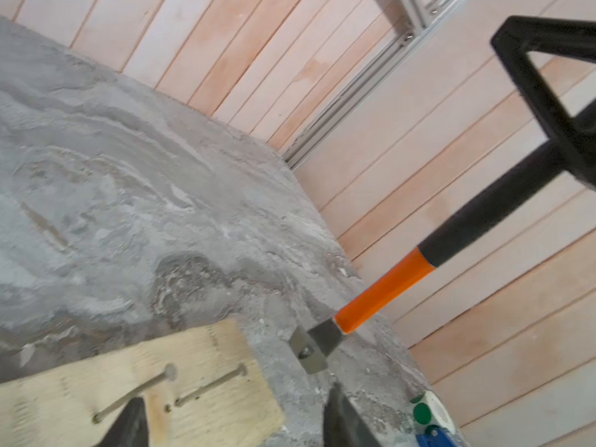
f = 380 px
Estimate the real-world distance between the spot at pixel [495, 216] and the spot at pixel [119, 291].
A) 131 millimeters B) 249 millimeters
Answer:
B
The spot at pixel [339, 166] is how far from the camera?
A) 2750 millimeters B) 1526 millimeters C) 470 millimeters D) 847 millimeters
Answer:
D
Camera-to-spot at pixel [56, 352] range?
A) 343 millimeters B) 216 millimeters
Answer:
B
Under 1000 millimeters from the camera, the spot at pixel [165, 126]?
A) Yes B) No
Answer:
A
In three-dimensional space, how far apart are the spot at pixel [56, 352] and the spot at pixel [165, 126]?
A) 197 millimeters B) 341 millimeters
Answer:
B
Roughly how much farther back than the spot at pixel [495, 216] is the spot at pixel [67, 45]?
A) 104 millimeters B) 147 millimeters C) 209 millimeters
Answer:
C
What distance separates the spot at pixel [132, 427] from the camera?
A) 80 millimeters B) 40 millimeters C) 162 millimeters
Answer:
A
